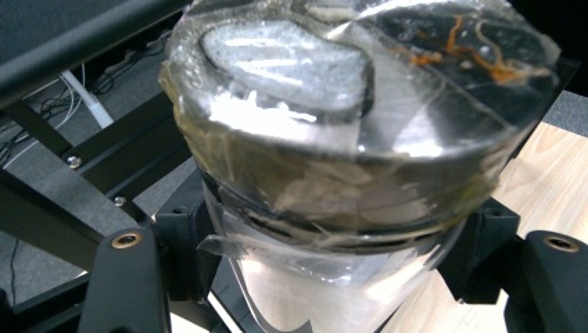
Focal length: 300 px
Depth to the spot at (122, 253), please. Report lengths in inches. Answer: around 2.5in
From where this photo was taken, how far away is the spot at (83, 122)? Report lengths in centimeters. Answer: around 152.2cm
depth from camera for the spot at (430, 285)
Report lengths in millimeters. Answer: around 355mm
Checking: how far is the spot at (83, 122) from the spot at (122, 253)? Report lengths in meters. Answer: around 1.807m
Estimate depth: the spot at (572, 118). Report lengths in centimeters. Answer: around 95.1cm
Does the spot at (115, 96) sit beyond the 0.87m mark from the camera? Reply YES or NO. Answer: YES
